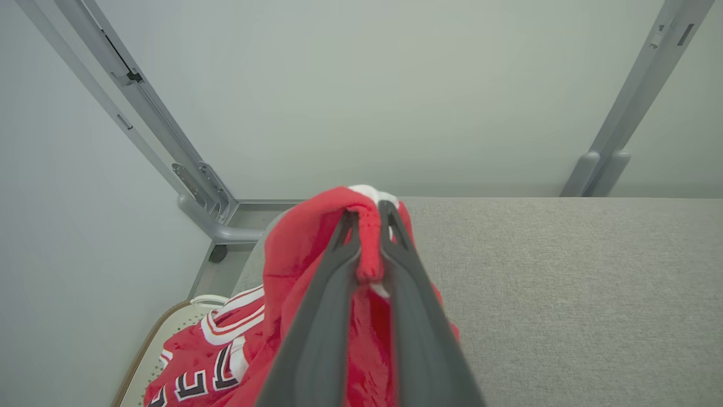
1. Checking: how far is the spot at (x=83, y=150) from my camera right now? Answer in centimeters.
about 45.2 cm
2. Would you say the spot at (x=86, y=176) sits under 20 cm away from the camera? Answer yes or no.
no
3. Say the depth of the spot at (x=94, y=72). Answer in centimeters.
about 47.8 cm
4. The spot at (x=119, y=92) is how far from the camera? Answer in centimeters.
about 52.2 cm
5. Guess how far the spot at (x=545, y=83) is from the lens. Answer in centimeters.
about 50.6 cm
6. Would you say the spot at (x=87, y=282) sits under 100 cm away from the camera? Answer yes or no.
yes
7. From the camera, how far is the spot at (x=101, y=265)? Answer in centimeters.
about 47.4 cm
